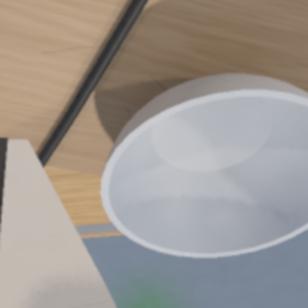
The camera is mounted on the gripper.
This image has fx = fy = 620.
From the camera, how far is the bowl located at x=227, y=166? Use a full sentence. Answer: The estimated depth of the bowl located at x=227, y=166 from the camera is 290 mm.
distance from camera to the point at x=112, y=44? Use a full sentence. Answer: The camera sees the point at x=112, y=44 at a depth of 230 mm.
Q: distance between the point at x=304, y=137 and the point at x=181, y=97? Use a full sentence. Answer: The point at x=304, y=137 and the point at x=181, y=97 are 72 mm apart.
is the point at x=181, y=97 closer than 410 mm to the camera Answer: yes
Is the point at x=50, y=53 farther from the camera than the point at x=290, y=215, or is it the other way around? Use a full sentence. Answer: Depth comparison of the point at x=50, y=53 and the point at x=290, y=215: the farther is the point at x=290, y=215.
